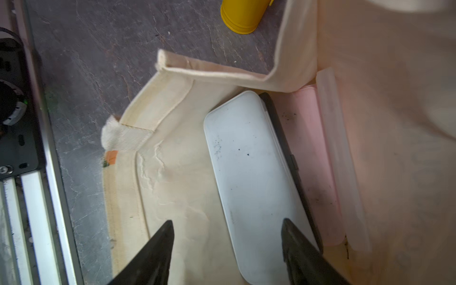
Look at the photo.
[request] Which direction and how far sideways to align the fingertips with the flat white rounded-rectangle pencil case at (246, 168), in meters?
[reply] Right by 0.023 meters.
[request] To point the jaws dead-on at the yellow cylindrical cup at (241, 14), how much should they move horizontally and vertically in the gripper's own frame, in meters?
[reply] Right by 0.030 meters and up by 0.153 meters.
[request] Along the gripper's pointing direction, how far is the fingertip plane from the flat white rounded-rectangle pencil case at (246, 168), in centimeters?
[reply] 8.4 centimeters.
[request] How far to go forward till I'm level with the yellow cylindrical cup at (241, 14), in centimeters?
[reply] 32.9 centimeters.
